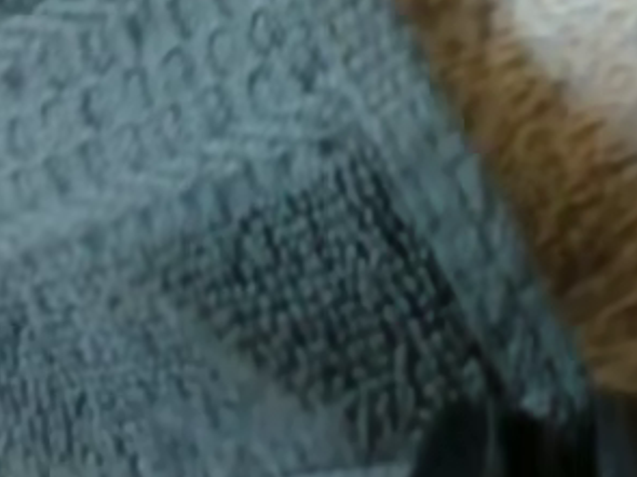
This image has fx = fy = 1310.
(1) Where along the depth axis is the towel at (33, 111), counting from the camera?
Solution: 14.8 cm
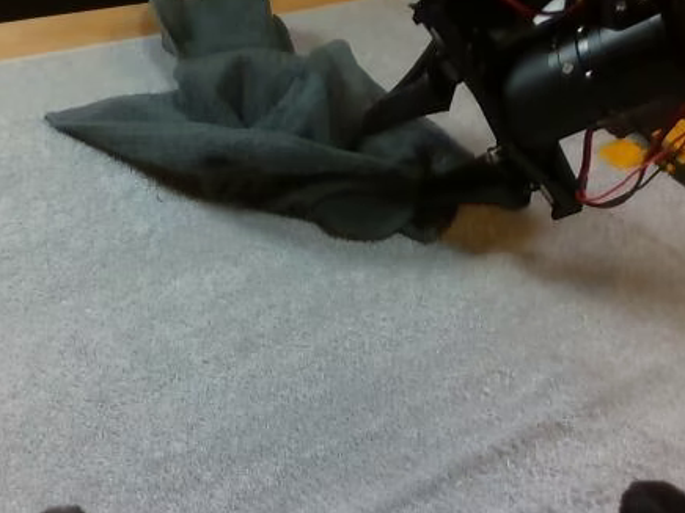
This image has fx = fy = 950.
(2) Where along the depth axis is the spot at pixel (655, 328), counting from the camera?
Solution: 52.3 cm
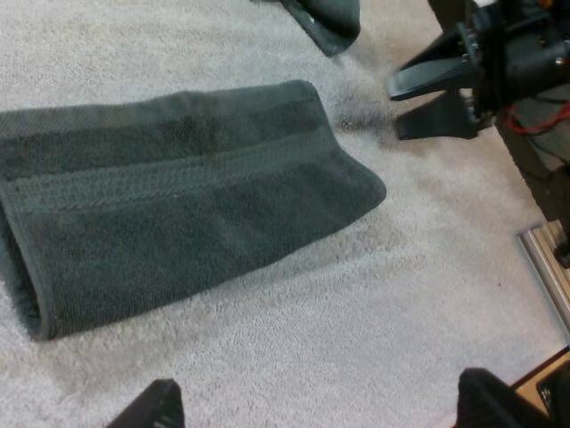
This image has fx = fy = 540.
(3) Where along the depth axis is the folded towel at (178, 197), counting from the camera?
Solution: 35.0 cm
